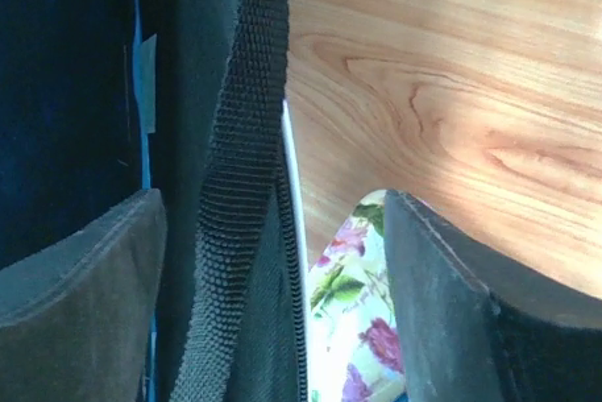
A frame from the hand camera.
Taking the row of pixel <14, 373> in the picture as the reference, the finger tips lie above it.
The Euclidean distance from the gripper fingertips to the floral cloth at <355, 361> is 8.6 in.
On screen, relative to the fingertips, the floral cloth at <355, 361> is lower.
